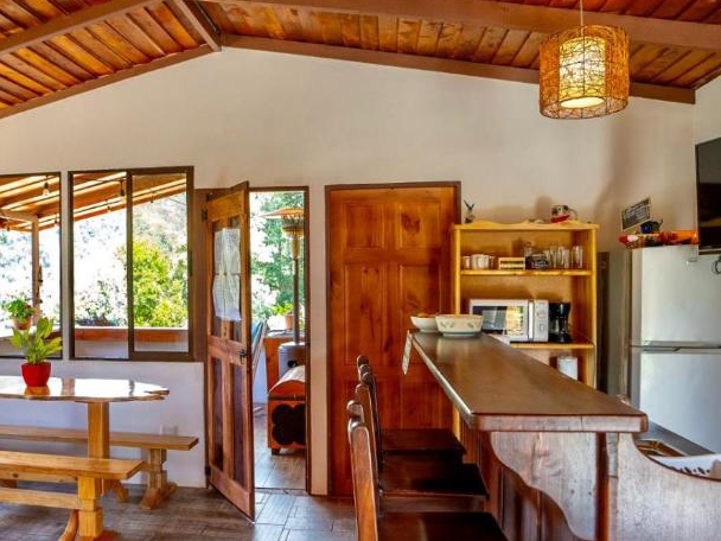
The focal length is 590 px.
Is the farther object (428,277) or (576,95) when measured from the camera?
(428,277)

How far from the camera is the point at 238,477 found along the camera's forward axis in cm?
395

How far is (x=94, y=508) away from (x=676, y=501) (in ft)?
10.0

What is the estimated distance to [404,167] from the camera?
436cm

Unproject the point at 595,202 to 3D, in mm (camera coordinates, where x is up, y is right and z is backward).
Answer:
(462, 1580, -4330)

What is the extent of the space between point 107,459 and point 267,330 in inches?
170

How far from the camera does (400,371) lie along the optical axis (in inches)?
171

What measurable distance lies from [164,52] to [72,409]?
2.86 meters

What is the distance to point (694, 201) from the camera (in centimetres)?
418

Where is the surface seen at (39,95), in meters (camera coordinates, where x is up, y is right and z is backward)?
(1.41, -2.58, -4.51)

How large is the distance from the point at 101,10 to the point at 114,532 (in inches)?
127

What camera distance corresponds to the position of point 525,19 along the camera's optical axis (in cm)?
329

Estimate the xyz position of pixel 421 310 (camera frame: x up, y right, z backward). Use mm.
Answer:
(-288, 416, -4350)

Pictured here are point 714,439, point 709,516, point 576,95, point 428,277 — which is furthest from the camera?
point 428,277

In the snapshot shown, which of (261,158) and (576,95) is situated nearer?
(576,95)

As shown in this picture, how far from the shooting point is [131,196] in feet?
14.7

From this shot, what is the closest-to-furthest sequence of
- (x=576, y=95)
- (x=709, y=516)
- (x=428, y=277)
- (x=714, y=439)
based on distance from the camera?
(x=709, y=516)
(x=576, y=95)
(x=714, y=439)
(x=428, y=277)

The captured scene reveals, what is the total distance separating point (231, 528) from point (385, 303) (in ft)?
6.09

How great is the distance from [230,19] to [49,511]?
3634 mm

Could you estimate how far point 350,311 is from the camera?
436 cm

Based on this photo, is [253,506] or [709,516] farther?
[253,506]

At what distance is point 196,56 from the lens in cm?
447

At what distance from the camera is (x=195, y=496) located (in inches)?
165
